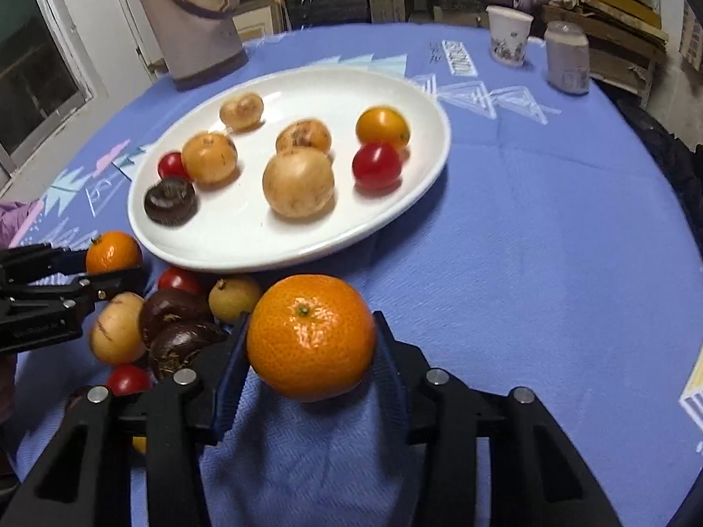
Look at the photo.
Seen from the camera, does reaching the red tomato at <375, 164> from its left put the hand between the paper cup and the red tomato at <375, 164>? Answer: no
From the viewpoint of someone standing in front of the camera but facing toward the lens, on which side, right or left, does the paper cup sit relative to the red tomato at <375, 164>? Answer: left
Pulled directly away from the camera, would the red tomato at <375, 164> lead the way ahead of the paper cup? Answer: no
A horizontal line sweeps up the photo from the bottom edge. Which of the paper cup or the red tomato at <375, 164> does it touch first? Answer: the red tomato
